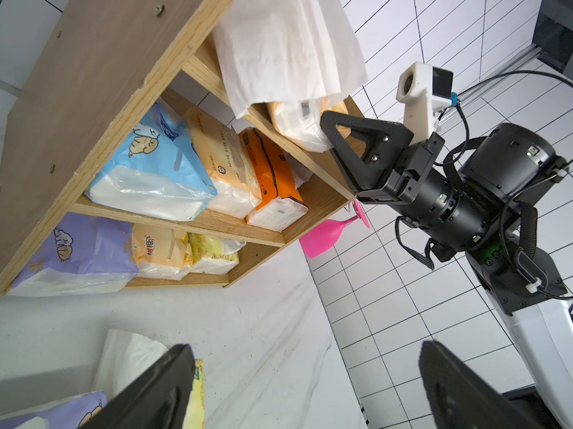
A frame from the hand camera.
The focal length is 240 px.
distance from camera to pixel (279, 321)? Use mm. ~605 mm
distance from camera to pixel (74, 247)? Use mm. ~275 mm
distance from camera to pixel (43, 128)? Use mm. ~249 mm
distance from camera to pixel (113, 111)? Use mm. ~166 mm
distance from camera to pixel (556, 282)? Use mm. ~201 mm
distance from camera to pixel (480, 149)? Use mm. ~214 mm
